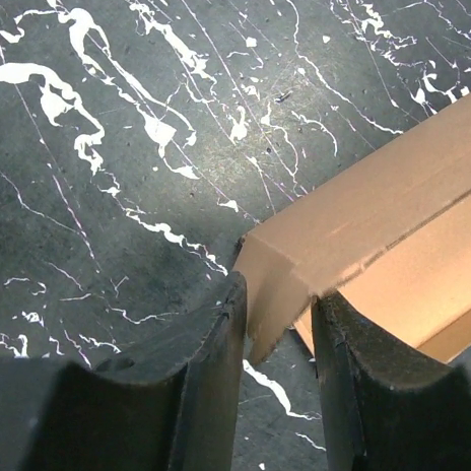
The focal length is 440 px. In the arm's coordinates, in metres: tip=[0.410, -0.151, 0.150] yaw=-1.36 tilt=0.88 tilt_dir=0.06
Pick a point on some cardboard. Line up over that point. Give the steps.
Cardboard: pixel (446, 228)
Spot straight below the gripper: (242, 257)
Error right in the image ≈ 0.139 m
Error up in the image ≈ 0.018 m
Image right, in the arm's axes = (cos(yaw), sin(yaw)) = (cos(-1.36), sin(-1.36)) = (0.209, -0.978)
Image up, in the arm's axes = (-sin(yaw), cos(yaw)) = (0.978, 0.209)
Move = error right × image right + error up × image up = 0.139 × (0.209, -0.978) + 0.018 × (0.978, 0.209) = (0.047, -0.132) m
New position = tip + move = (0.410, -0.151) + (0.047, -0.132) = (0.457, -0.283) m
Distance to move = √(0.047² + (-0.132)²) = 0.140 m
Already lined up (within 0.02 m)? 0.140 ≥ 0.02, so no
